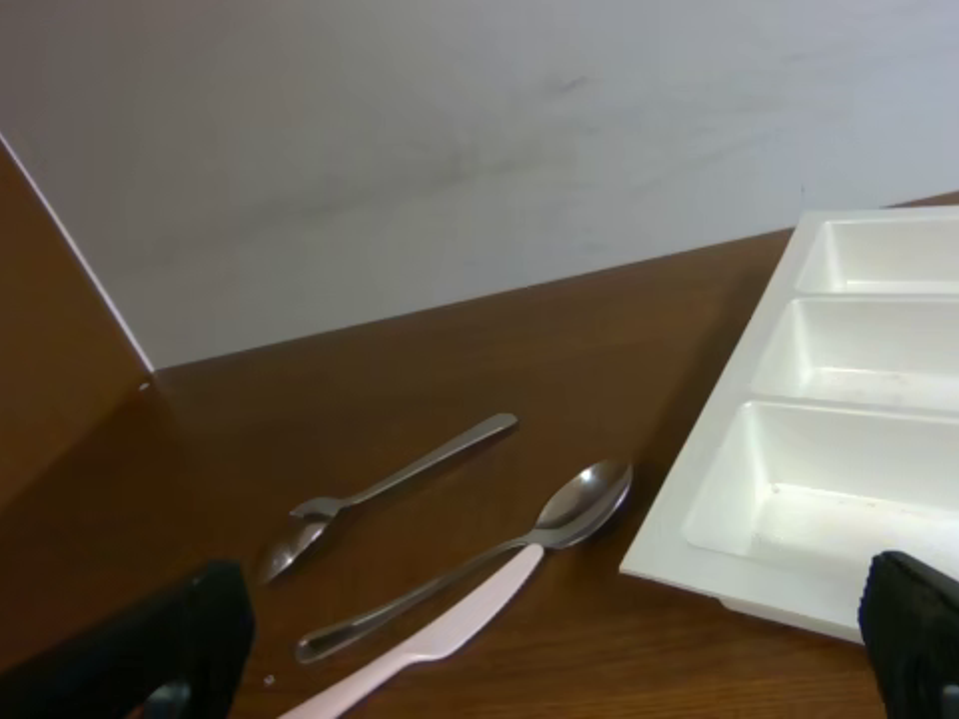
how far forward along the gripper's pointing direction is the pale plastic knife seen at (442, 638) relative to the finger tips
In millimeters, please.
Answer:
Looking down the gripper's axis, the fingertips are behind the pale plastic knife seen at (442, 638) by 144 millimeters.
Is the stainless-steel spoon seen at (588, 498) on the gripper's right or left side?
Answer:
To bring the tool in line with the stainless-steel spoon seen at (588, 498), nudge it right.
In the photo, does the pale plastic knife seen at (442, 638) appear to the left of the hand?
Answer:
Yep
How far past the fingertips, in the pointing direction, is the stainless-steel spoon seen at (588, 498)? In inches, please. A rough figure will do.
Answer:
For the fingertips to be even with the stainless-steel spoon seen at (588, 498), the arm must advance 8 inches.
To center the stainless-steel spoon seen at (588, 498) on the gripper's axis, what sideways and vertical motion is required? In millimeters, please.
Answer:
To line the gripper up with the stainless-steel spoon seen at (588, 498) in its own frame, it should move 14 millimeters right and 147 millimeters down.
